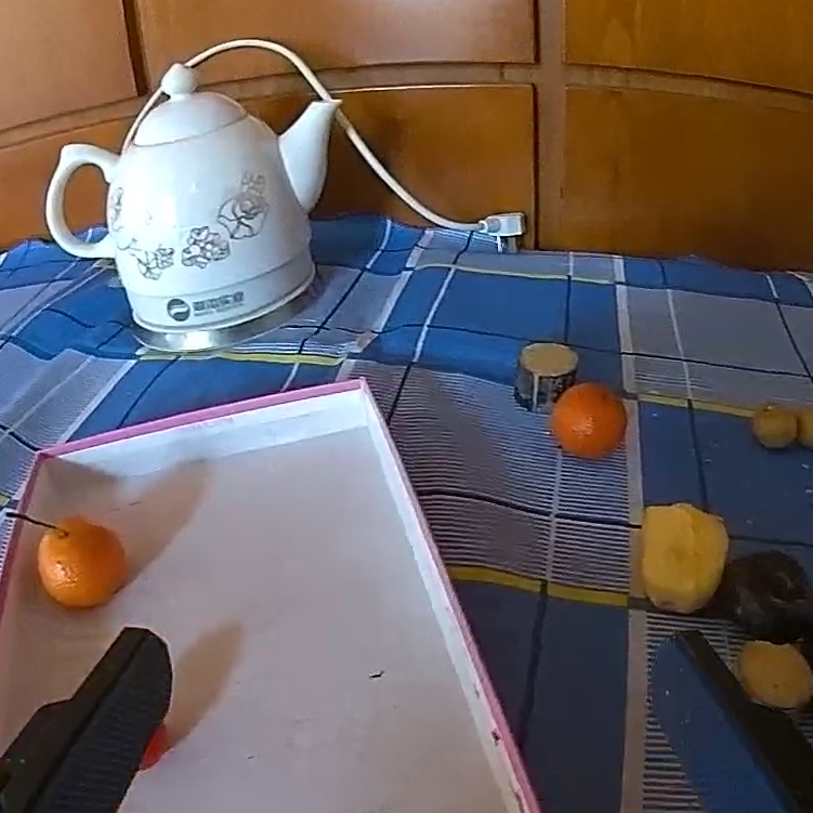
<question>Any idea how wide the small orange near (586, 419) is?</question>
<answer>39 millimetres</answer>
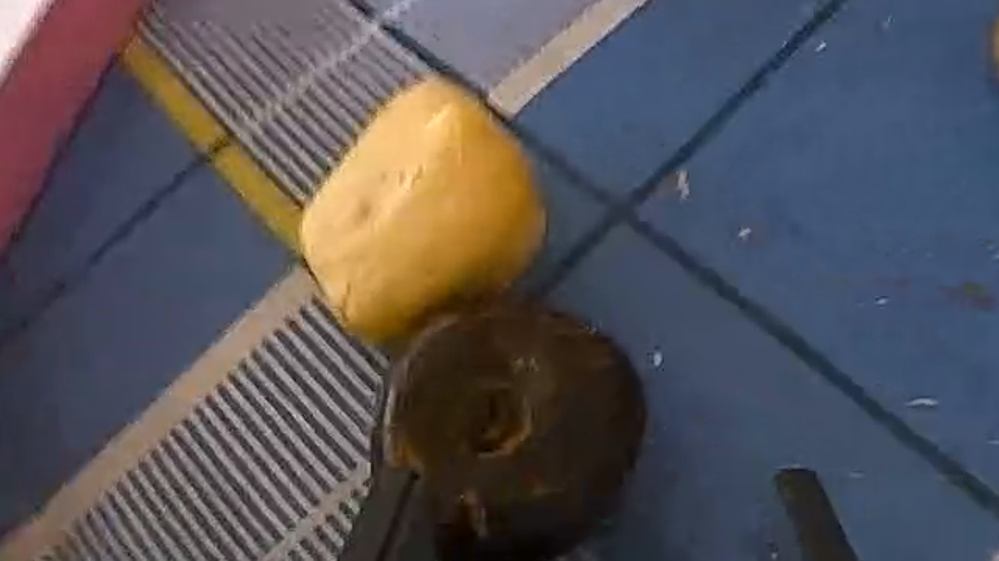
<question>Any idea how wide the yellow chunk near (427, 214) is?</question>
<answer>43 millimetres</answer>
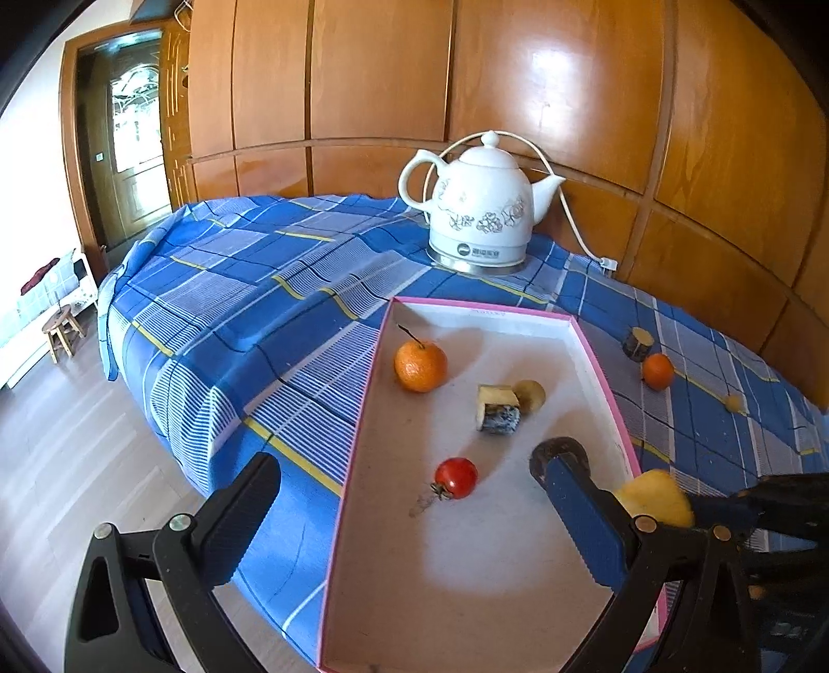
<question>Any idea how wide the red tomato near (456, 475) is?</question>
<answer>26 millimetres</answer>
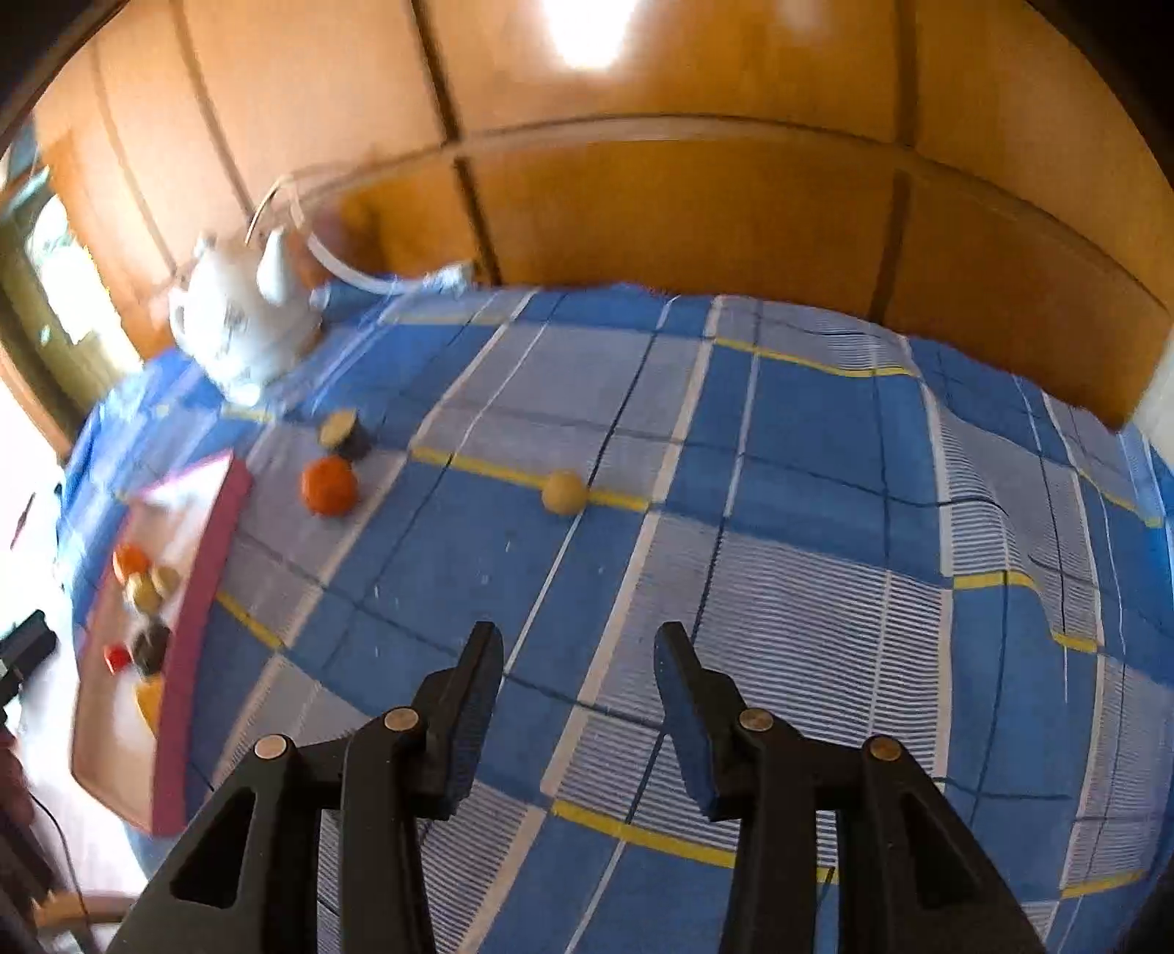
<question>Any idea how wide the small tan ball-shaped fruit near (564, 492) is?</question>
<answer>24 millimetres</answer>
